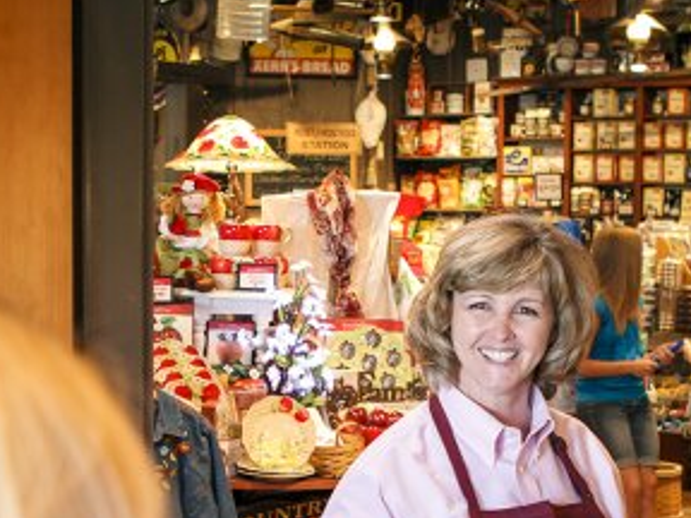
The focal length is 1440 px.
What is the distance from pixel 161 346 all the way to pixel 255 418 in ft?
1.35

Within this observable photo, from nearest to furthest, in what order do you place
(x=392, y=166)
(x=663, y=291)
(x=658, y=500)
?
(x=658, y=500) → (x=663, y=291) → (x=392, y=166)

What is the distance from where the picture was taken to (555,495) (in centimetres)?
235

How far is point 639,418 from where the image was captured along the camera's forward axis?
6.56 meters

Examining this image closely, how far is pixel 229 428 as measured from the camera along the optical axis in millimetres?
4744

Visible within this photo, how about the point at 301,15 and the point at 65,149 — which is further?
the point at 301,15

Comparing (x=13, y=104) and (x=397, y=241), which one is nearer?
(x=13, y=104)

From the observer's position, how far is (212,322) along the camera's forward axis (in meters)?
5.06

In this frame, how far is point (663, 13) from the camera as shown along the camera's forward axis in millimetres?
10229

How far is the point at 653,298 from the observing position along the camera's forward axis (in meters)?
10.5

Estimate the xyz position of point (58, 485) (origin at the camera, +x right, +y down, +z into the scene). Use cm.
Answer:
(-15, 12, 72)

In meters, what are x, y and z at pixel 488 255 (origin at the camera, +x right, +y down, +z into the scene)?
(0.25, -0.01, 2.54)

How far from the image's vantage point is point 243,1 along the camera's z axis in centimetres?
846

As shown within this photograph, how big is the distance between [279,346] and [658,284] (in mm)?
5749

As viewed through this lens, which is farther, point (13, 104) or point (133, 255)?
point (133, 255)

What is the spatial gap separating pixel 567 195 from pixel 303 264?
861 centimetres

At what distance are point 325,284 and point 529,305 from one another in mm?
3852

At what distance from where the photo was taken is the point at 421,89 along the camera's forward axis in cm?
1452

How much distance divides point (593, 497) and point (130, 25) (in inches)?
42.1

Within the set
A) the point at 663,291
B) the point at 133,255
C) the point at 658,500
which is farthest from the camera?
the point at 663,291

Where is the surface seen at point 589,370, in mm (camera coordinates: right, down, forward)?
(1066, 492, 6346)

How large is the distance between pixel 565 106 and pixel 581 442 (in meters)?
11.6

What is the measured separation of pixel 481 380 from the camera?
8.05 ft
